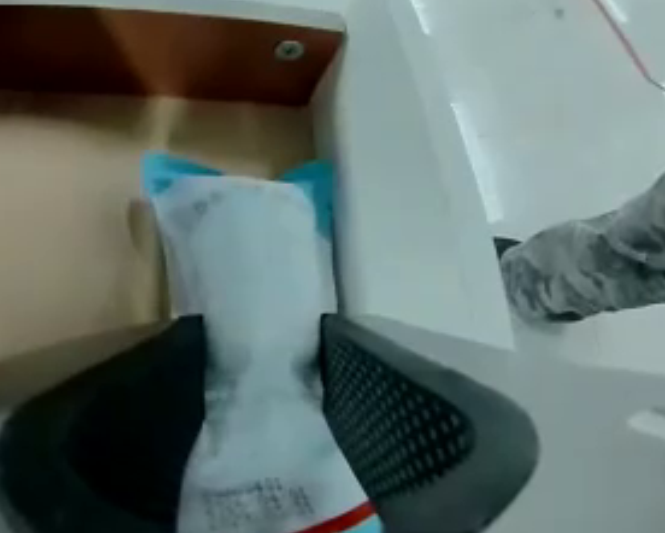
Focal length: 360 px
[INFO] measured depth of the surface at (37,297): 0.117 metres.
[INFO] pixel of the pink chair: Not in view.
